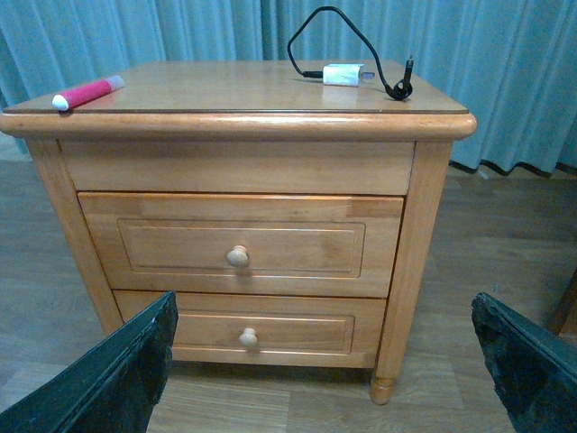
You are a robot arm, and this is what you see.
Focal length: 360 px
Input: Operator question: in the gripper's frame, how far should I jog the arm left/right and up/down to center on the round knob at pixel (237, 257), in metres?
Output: Left 0.068 m, down 0.175 m
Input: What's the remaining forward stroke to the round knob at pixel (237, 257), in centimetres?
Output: Roughly 26.2 cm
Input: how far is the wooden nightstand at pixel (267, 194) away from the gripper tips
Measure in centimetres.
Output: Roughly 30.4 cm
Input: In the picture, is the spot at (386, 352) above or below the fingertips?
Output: Below
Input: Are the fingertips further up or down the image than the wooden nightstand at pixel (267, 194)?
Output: Down
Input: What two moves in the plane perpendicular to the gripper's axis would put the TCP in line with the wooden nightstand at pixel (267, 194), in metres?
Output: Left 0.033 m, down 0.104 m
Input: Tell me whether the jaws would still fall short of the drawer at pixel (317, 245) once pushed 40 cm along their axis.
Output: No
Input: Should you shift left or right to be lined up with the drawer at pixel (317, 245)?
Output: Right
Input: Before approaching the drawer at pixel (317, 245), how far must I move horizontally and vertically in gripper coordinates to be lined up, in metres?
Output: Right 0.025 m, down 0.168 m
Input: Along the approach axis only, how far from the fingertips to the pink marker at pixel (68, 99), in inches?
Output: Roughly 11.7 in
